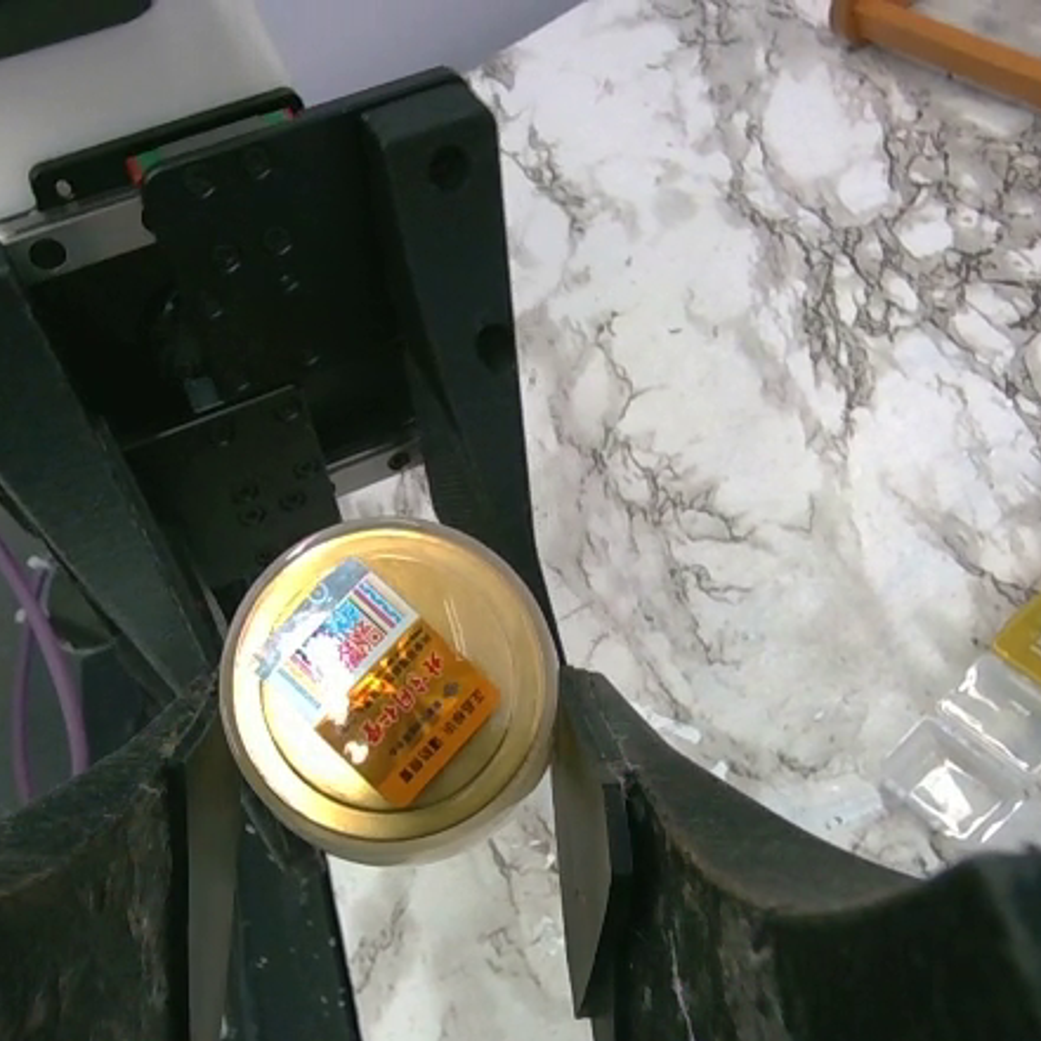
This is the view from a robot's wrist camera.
Prompt: Can you tell whether the lid is broader than 70 millimeters? (Y/N)
Response: N

Prompt: How far off is the lid from whoever took this picture? (Unit: millimetres) No need to be exact.
Response: 107

